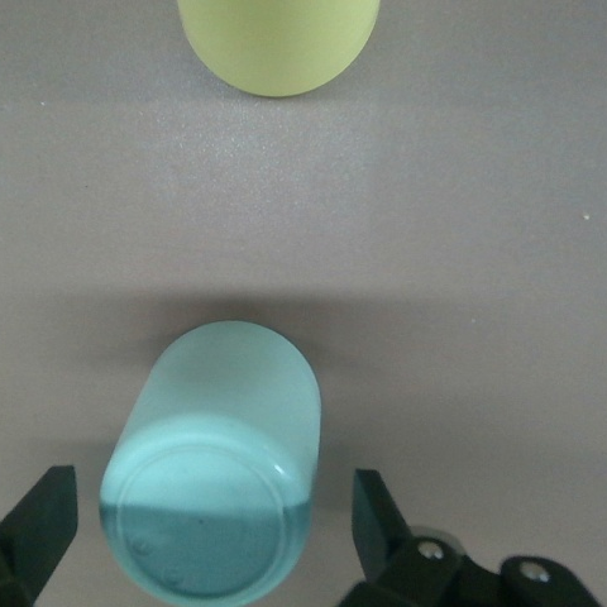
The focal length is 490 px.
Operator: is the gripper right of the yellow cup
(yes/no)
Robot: no
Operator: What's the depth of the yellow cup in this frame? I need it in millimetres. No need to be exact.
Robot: 152 millimetres
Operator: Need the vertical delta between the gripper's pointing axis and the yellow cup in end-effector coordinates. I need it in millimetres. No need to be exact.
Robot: 141 millimetres up
